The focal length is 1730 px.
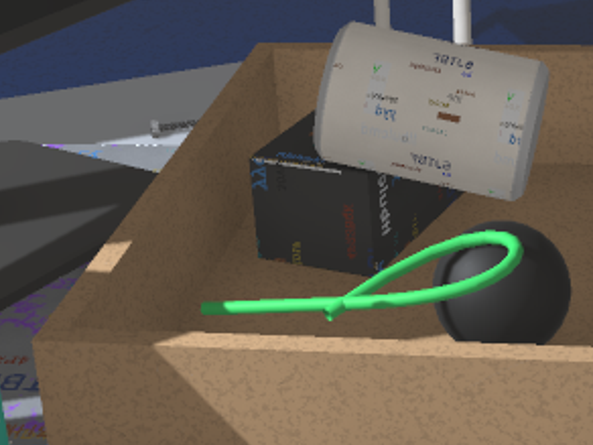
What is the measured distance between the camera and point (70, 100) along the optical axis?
76.19 inches

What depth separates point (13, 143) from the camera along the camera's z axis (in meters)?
1.122

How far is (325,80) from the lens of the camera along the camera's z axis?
34.27 inches

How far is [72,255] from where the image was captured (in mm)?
963

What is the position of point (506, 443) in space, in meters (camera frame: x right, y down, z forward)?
(0.086, 0.090, 0.703)

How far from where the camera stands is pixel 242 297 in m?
0.913

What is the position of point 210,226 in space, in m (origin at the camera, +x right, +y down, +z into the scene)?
(-0.046, 0.002, 0.937)

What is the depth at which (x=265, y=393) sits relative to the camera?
719 mm

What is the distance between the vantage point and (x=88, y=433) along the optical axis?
0.748m

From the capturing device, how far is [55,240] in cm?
98.0

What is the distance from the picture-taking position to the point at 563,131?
3.387 ft
